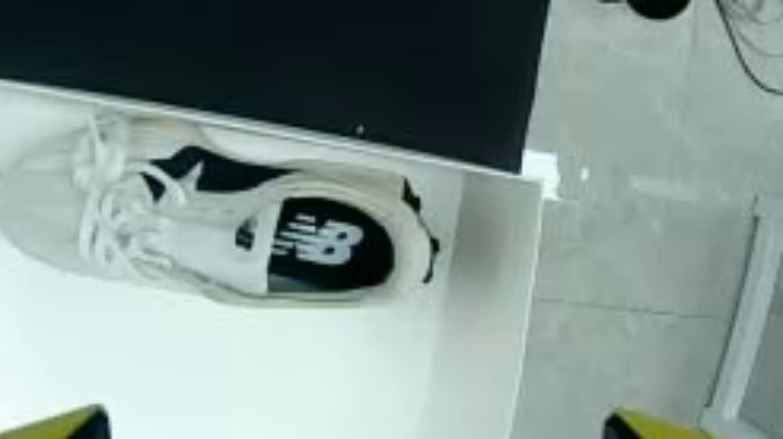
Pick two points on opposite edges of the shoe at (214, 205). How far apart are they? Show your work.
Real size: about 8.4 cm
Edge pixels: (198, 290), (225, 153)
Apparent size = sqrt((225 - 198)^2 + (290 - 153)^2) = 140 px
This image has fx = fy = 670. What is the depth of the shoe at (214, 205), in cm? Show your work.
Distance from the camera = focal length * real size / apparent size = 670 * 8.4 / 140 = 40.2 cm
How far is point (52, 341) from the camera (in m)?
0.458
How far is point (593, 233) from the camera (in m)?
1.296
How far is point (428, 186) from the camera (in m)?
0.472
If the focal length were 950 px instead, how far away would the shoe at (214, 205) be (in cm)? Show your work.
Distance from the camera = focal length * real size / apparent size = 950 * 8.4 / 140 = 57.0 cm
